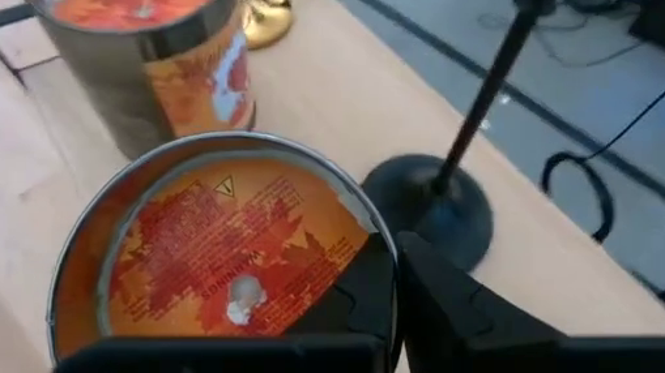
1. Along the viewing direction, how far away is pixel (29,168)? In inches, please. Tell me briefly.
The estimated depth of pixel (29,168) from the camera is 14.9 in.
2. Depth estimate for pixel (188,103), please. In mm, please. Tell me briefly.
Pixel (188,103) lies at roughly 178 mm from the camera.
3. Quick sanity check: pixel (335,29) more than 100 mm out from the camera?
Yes
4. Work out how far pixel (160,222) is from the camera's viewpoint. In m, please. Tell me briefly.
In this image, the depth of pixel (160,222) is roughly 0.119 m.
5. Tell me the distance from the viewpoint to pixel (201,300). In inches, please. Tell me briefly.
Looking through the camera, pixel (201,300) is about 4.5 in away.
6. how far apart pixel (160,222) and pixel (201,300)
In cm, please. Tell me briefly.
The Euclidean distance from pixel (160,222) to pixel (201,300) measures 2.5 cm.
